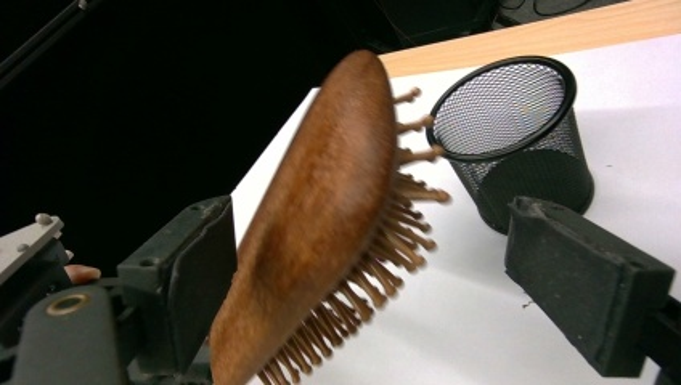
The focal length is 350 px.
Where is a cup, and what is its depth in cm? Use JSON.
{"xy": [505, 132], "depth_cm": 26.2}
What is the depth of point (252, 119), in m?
1.442
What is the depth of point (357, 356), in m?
0.280
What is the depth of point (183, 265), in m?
0.069
